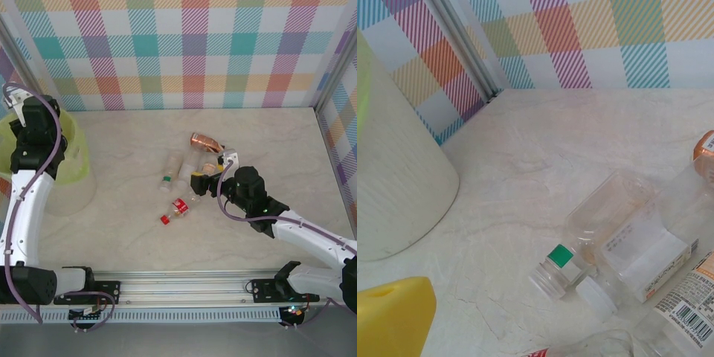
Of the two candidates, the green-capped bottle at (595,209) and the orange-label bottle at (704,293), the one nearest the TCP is the orange-label bottle.
